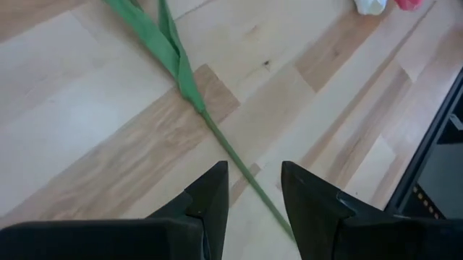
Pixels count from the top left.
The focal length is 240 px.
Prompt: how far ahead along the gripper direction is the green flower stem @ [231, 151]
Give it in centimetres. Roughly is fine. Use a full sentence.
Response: In the pointing direction, the distance still to close between the jaws and the green flower stem @ [231, 151] is 8 cm.

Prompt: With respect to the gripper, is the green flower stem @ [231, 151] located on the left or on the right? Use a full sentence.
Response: To grasp the green flower stem @ [231, 151], the jaws have to slide left.

